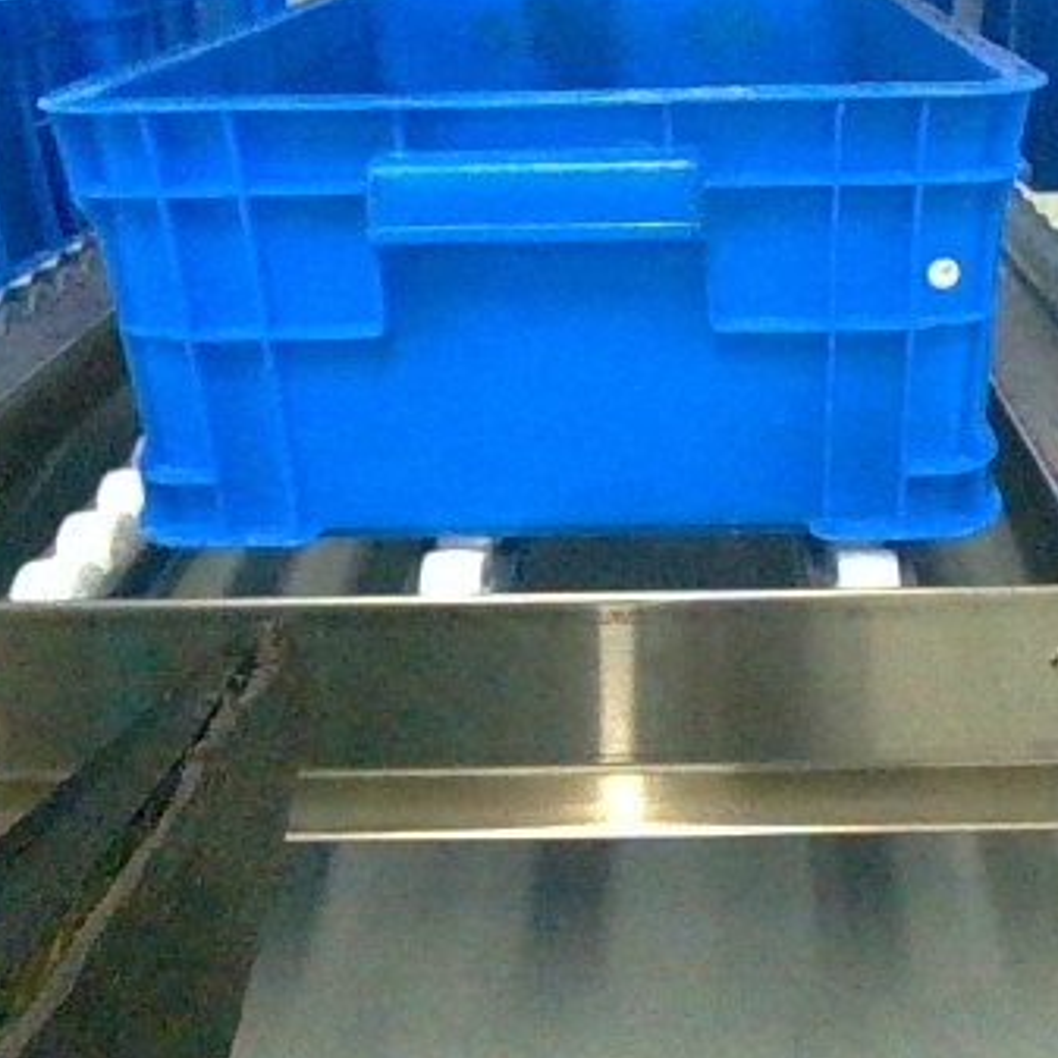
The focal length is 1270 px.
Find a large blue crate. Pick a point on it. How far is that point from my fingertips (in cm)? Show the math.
Where the fingertips would meet: at (793, 673), depth ≈ 10.1 cm
Large blue crate: at (629, 249), depth ≈ 40.5 cm
Forward = object depth − fingertip depth = 40.5 − 10.1 = 30.4 cm
Right of the fingertips ≈ -2.6 cm
Down from the fingertips ≈ -6.7 cm
Total distance = √(forward² + right² + down²) = √(30.4² + (-2.6)² + (-6.7)²) = 31.2 cm
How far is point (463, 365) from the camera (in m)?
0.425
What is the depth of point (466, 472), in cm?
44.3
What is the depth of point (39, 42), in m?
0.793
